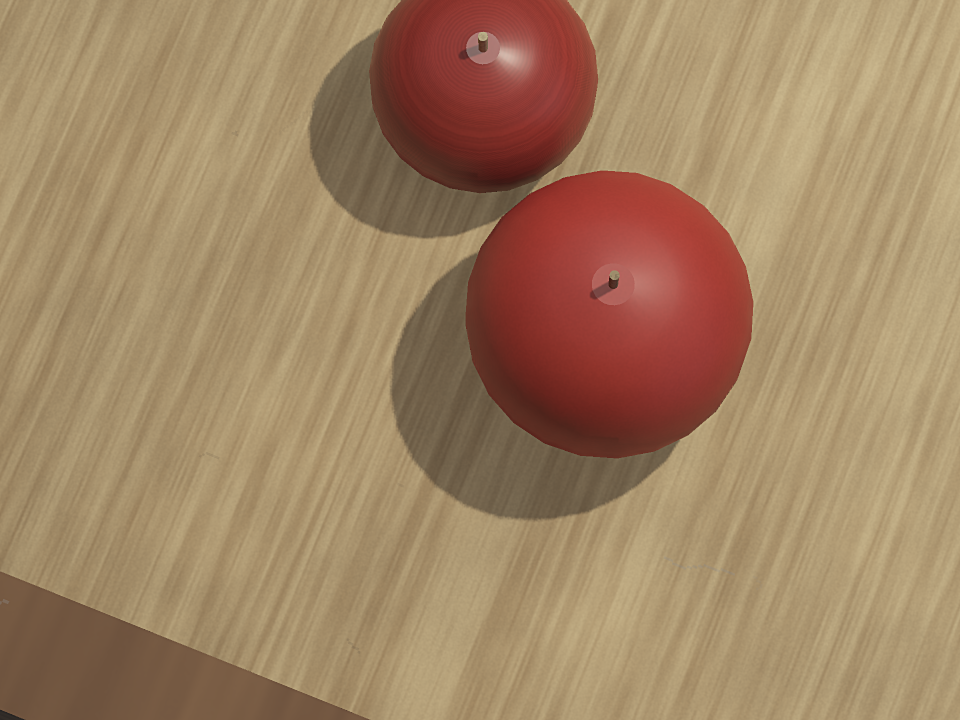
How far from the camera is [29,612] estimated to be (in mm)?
524

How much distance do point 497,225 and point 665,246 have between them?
1.98 inches

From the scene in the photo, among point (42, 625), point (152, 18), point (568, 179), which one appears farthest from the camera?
point (152, 18)

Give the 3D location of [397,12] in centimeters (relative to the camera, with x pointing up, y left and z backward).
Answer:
(9.2, 2.2, -88.5)

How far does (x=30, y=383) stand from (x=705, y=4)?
0.704ft

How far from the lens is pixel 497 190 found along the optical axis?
0.89 metres

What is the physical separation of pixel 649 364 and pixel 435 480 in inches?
3.43

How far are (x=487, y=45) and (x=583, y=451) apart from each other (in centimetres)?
10.8

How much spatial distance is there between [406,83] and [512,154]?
34 millimetres

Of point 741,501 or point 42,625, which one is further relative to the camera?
point 741,501

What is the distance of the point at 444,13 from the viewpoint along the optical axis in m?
0.87

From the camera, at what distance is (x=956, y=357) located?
0.91 metres

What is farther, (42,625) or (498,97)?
(498,97)

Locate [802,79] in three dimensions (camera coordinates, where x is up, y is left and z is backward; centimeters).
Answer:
(7.8, -9.0, -92.5)

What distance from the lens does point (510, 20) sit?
0.87 meters

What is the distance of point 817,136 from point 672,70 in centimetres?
4.4

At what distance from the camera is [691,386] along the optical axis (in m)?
0.85

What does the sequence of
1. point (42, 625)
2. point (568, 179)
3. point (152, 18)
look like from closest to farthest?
point (42, 625), point (568, 179), point (152, 18)

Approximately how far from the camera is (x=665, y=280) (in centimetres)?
84.4

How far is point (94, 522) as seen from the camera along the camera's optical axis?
0.90 meters

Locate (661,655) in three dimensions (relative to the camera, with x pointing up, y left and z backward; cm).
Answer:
(-7.9, -4.9, -89.3)

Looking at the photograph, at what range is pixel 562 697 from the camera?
2.922 feet
